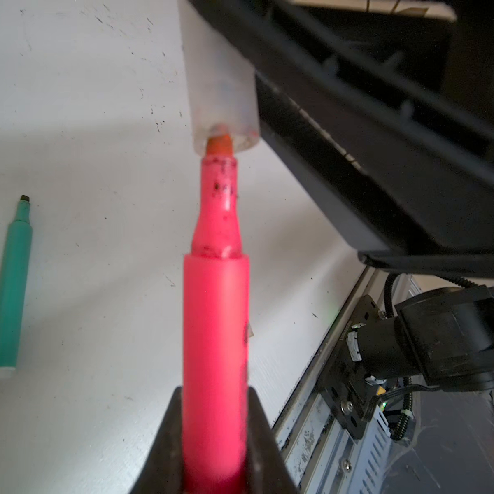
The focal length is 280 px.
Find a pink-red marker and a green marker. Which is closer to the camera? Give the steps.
Pink-red marker: at (217, 263), depth ≈ 6.0 cm
Green marker: at (5, 332), depth ≈ 16.8 cm
Compare the depths: 6.0 < 16.8
Closer: pink-red marker
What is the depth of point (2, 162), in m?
0.218
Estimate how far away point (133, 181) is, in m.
0.281
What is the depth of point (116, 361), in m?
0.202
